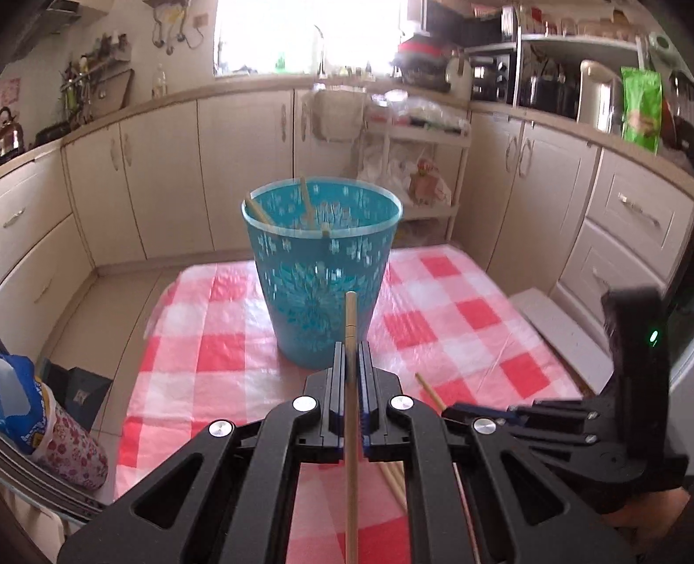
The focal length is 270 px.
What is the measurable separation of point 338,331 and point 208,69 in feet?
5.256

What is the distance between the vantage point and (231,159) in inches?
35.33

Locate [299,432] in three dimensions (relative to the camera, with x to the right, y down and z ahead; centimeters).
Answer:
(-1.3, 4.3, 6.8)

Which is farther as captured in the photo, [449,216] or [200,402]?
[449,216]

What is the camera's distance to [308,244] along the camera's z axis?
0.167 meters

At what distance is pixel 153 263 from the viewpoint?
1060 mm

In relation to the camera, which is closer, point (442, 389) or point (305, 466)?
point (305, 466)

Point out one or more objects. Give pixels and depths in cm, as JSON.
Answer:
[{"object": "blue bin", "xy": [322, 277], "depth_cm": 18.6}]

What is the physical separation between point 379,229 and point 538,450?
0.166 metres

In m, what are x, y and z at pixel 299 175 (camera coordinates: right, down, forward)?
(-0.188, -0.420, 0.996)

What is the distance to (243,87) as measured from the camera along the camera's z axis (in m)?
0.742

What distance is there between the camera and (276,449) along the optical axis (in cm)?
5.6

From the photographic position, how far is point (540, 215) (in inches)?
27.93

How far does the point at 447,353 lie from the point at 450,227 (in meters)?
0.863

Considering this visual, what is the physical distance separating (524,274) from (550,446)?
915mm

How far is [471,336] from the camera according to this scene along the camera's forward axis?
0.310m

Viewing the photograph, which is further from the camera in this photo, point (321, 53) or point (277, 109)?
point (321, 53)

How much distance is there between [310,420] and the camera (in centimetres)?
7.1
